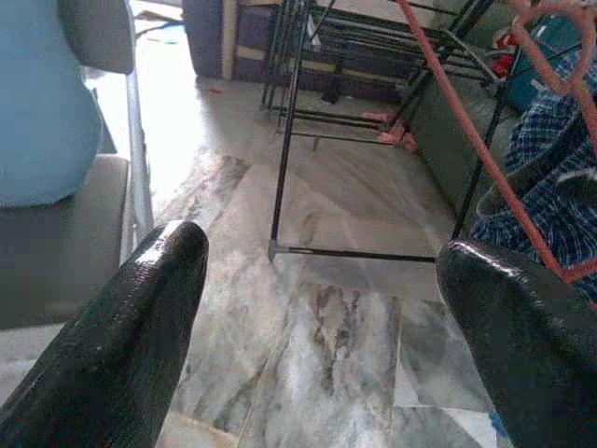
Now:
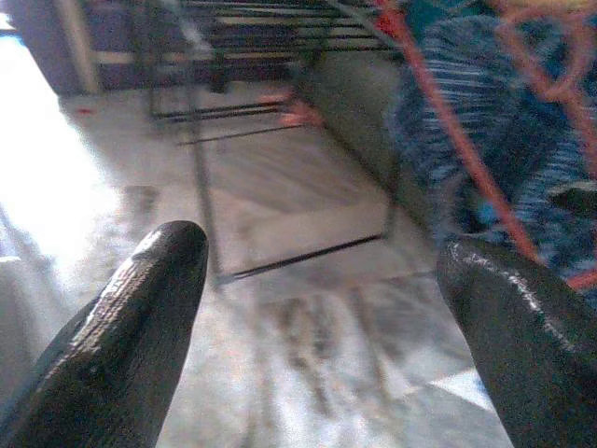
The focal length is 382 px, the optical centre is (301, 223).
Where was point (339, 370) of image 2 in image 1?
[354, 360]
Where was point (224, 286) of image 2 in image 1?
[278, 254]
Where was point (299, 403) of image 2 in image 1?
[308, 372]
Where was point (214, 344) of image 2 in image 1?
[252, 297]
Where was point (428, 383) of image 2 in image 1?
[437, 406]
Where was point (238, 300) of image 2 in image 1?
[285, 270]
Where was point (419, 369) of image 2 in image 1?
[432, 390]
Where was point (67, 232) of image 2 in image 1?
[170, 176]
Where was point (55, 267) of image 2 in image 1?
[153, 199]
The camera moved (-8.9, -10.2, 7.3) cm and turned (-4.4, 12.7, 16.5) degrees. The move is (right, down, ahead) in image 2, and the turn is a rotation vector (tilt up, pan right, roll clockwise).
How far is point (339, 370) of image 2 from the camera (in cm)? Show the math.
Match in image 1: (354, 360)
Lens distortion: small
Corrected for the turn = (354, 360) rotated by (4.4, -12.7, -16.5) degrees = (301, 318)
Parallax in y = 318 - 370 = -52 px
Pixels from centre = 318 - 223 = 95 px
Depth = (focal length · move down - pixels from centre · move ahead) / parallax = (382 · (-10.2) - 95 · 7.3) / (-52) = (-3896.4 - 693.5) / (-52) = -4589.9 / (-52) = 88.3 cm
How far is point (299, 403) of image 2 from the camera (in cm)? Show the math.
Match in image 1: (308, 372)
Lens distortion: small
Corrected for the turn = (308, 372) rotated by (4.4, -12.7, -16.5) degrees = (262, 345)
Parallax in y = 345 - 403 = -58 px
Pixels from centre = 345 - 223 = 122 px
Depth = (focal length · move down - pixels from centre · move ahead) / parallax = (382 · (-10.2) - 122 · 7.3) / (-58) = (-3896.4 - 890.6) / (-58) = -4787 / (-58) = 82.5 cm
